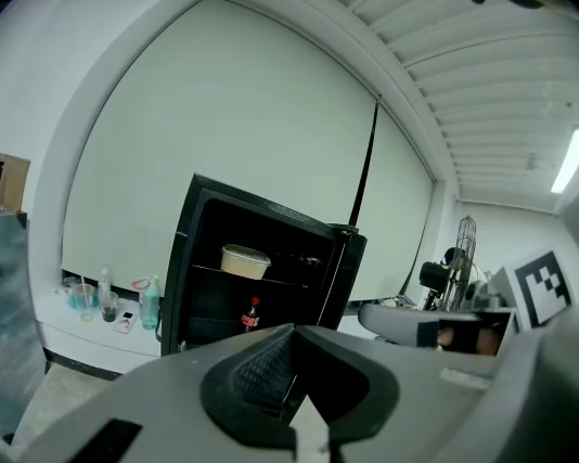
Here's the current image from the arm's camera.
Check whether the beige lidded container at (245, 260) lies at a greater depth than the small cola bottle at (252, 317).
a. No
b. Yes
a
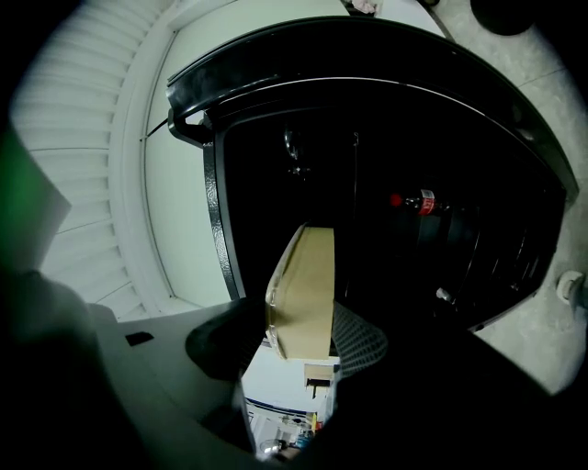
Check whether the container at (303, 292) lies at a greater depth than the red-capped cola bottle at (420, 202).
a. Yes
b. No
b
